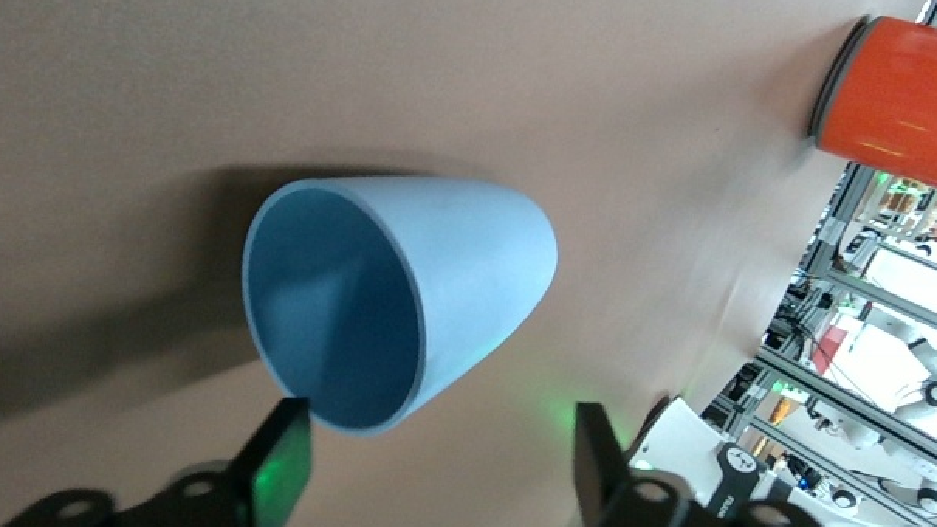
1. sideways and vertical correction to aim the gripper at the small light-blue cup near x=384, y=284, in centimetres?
Adjust 2.7 cm to the left and 3.1 cm up.
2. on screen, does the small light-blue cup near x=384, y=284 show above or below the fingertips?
The small light-blue cup near x=384, y=284 appears above the fingertips in the photo.
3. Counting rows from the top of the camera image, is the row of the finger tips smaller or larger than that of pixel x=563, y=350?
The row number is larger for the finger tips.
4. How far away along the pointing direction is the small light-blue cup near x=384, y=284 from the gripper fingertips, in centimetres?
Something like 7.5 cm.
